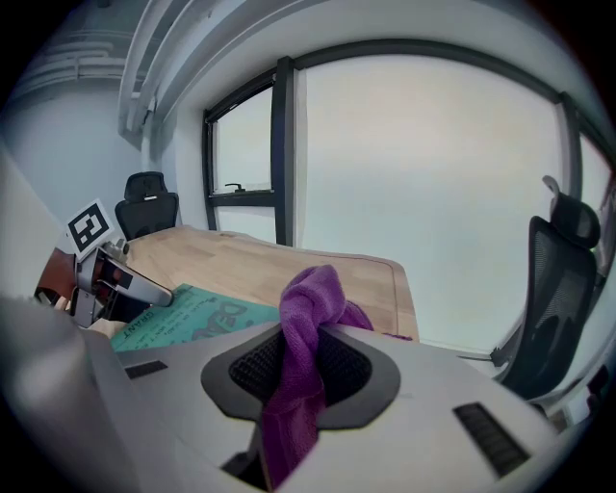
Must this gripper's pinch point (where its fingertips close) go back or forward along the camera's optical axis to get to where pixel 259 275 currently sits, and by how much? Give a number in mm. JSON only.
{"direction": "forward", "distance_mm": 203}

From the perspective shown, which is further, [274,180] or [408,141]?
[274,180]

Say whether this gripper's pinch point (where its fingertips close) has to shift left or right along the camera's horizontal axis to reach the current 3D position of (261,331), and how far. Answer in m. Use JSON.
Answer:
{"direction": "left", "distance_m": 0.023}

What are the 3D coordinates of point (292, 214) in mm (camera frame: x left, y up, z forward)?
(102, 230, 843)

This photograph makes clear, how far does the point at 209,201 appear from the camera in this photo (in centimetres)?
115.1

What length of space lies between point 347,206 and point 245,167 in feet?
2.519

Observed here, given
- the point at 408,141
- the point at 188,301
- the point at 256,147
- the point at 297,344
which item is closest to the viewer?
the point at 297,344

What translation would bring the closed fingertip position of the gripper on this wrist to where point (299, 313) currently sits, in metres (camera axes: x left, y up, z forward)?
(-0.001, 0.013, -0.015)

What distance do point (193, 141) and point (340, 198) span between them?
1324 millimetres

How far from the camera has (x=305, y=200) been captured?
807 mm

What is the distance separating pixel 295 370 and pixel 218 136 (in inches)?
59.54

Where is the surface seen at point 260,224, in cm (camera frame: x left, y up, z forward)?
(33.4, 19.2, 95.5)

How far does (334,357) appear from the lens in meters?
0.079

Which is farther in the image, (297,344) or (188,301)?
(188,301)

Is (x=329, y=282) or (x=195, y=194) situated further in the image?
(x=195, y=194)

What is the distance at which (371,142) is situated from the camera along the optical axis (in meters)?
0.528

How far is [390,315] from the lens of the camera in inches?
7.70

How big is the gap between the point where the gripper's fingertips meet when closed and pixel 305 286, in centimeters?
3.0

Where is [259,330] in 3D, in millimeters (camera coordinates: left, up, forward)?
(31, -49, 83)

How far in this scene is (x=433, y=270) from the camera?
57.9 centimetres

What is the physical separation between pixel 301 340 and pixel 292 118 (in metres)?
0.956

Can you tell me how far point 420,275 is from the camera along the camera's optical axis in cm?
62.5

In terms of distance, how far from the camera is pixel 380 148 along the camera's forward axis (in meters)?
0.520

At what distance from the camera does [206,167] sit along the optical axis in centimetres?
101.2

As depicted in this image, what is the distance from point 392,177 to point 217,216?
1.372 metres

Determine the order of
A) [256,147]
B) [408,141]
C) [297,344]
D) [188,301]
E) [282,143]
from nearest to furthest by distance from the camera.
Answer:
1. [297,344]
2. [188,301]
3. [408,141]
4. [282,143]
5. [256,147]

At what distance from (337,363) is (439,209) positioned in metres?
0.722
